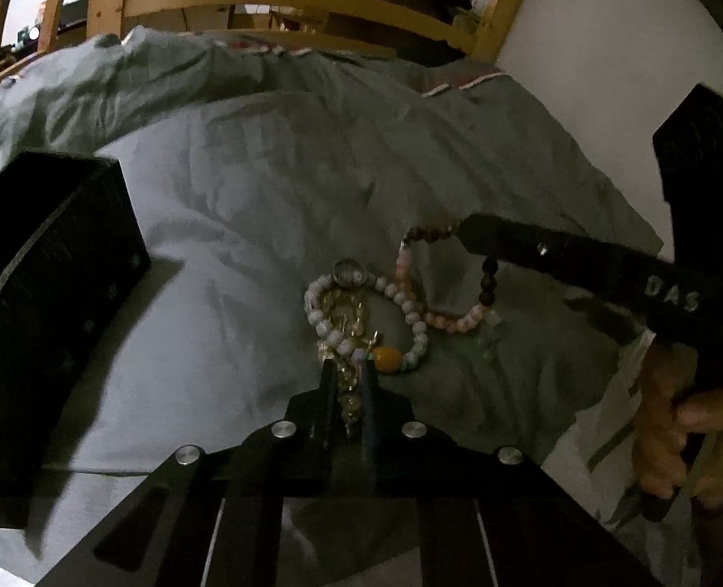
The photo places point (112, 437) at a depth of 8cm.
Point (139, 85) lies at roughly 16cm from the camera.
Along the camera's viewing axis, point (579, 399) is 16cm out.
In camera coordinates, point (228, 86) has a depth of 22cm.
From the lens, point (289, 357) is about 13cm away.
